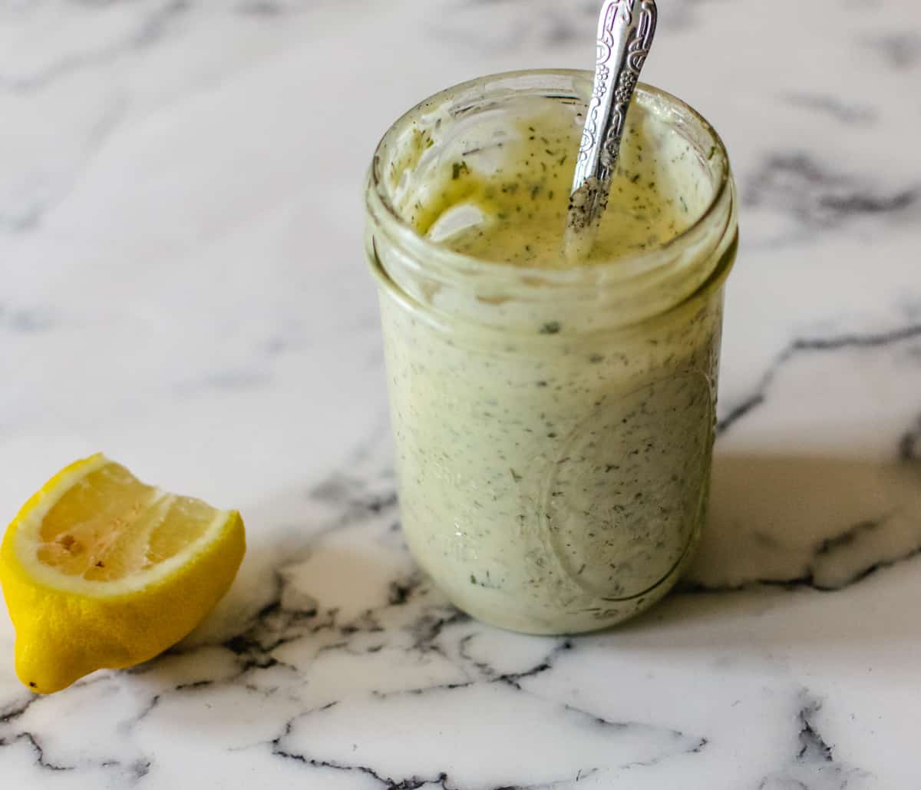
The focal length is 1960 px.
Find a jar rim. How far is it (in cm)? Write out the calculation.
Position in the image: (531, 272)
Endpoints: (365, 203), (724, 201)
Size in the image = √((724 - 365)² + (203 - 201)²) = 359 px
Real size ≈ 7.9 cm
Depth = focal length × real size / size in the image = 1960 × 7.9 / 359 = 43.1 cm
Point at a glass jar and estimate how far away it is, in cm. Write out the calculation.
Position in the image: (549, 383)
Endpoints: (526, 74), (568, 632)
Size in the image = √((568 - 526)² + (632 - 74)²) = 560 px
Real size ≈ 12.9 cm
Depth = focal length × real size / size in the image = 1960 × 12.9 / 560 = 45.1 cm
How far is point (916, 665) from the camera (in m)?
0.48
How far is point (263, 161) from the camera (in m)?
0.65
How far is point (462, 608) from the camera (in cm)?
50.6
